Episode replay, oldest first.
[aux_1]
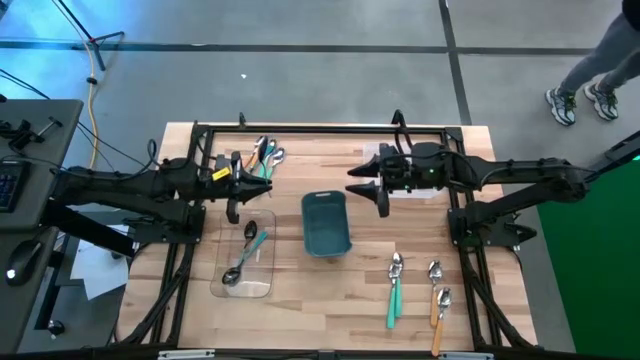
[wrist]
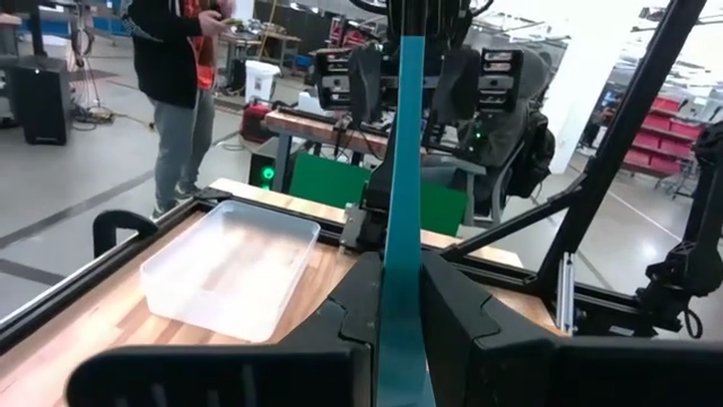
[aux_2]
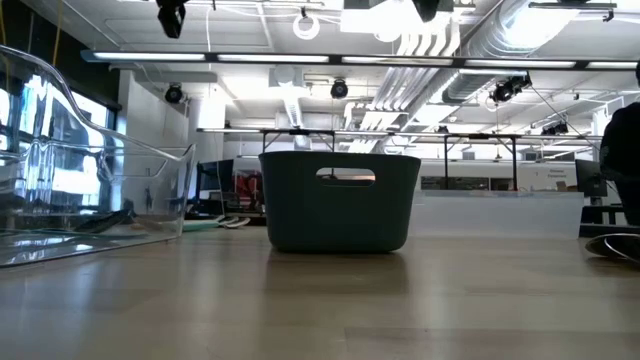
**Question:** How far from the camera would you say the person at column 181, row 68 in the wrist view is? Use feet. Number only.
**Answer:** 5.6

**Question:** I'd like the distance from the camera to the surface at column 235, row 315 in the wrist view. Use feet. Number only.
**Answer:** 1.5

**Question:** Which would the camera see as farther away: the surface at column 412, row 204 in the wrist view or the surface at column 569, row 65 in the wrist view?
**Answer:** surface at column 569, row 65 in the wrist view

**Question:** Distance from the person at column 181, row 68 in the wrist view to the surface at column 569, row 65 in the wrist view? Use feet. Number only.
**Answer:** 14.7

